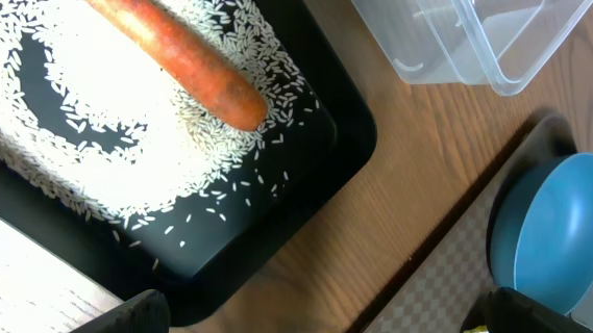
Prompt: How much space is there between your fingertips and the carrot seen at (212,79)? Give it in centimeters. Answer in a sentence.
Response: Distance from the claw tips to the carrot is estimated at 14.8 centimeters.

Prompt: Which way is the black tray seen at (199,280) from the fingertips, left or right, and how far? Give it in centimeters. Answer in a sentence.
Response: Centering the tool tip on the black tray seen at (199,280) calls for a sideways translation of 8.8 centimeters left.

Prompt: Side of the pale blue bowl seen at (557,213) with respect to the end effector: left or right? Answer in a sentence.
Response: To bring the tool in line with the pale blue bowl, nudge it right.

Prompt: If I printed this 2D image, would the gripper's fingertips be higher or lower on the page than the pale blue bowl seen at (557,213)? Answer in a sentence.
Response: The gripper's fingertips are lower in the 2D image.

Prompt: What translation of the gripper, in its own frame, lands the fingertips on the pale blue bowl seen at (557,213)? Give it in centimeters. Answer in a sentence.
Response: The hand-frame displacement from the fingertips to the pale blue bowl seen at (557,213) is 29.2 centimeters right, 14.7 centimeters down and 30.2 centimeters forward.

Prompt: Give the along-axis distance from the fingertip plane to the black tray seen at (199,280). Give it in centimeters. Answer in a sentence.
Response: Looking down the gripper's axis, the fingertips are behind the black tray seen at (199,280) by 10.8 centimeters.

